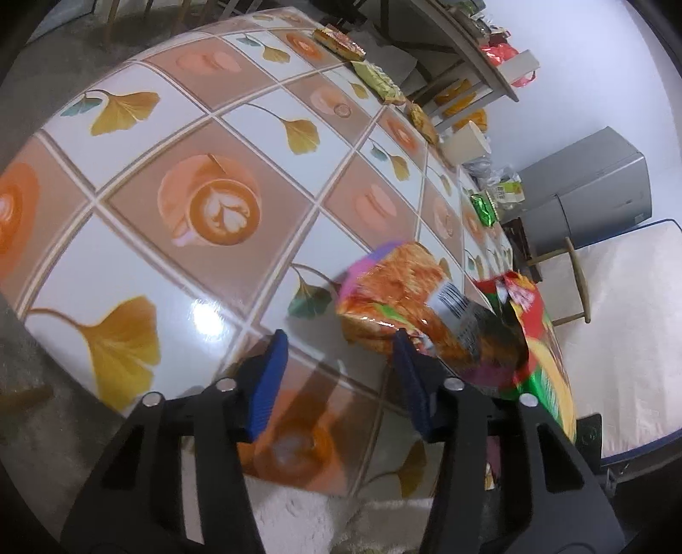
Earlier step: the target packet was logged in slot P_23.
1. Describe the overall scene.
A two-fingered black gripper with blue on one finger reaches over a table printed with a tile-like design. Colorful packets lie near the gripper and along the far edge of the table. Behind it are more furniture, a gray boxy object and a pale wall.
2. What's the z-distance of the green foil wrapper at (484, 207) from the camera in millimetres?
460
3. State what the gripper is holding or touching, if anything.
Apparently a colorful snack packet
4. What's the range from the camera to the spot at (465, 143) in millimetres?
403
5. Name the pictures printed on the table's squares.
Coffee cups and yellow leaves
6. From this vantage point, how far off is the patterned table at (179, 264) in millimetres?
107
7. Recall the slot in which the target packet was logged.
The target packet was logged in slot P_23.
